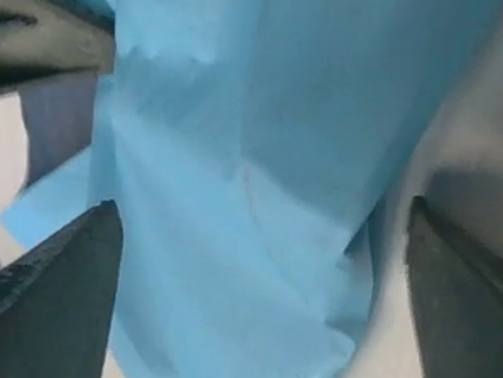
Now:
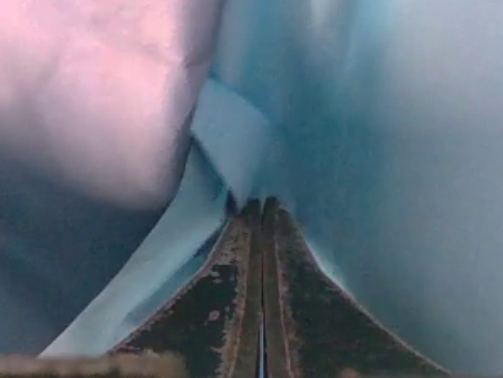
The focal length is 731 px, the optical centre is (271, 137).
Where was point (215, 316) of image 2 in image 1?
on the gripper
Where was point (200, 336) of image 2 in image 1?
on the gripper
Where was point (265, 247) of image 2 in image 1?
on the gripper
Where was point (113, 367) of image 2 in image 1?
on the gripper
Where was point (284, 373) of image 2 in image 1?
on the gripper
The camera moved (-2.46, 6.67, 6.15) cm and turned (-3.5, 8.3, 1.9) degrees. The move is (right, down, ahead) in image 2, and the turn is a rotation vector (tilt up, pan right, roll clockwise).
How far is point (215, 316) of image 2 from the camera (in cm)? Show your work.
Same point in image 1: it moves with the camera, so can't triangulate
Estimated depth ~ 8.8 cm
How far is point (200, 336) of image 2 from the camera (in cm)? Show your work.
Same point in image 1: it moves with the camera, so can't triangulate
Estimated depth ~ 8.2 cm
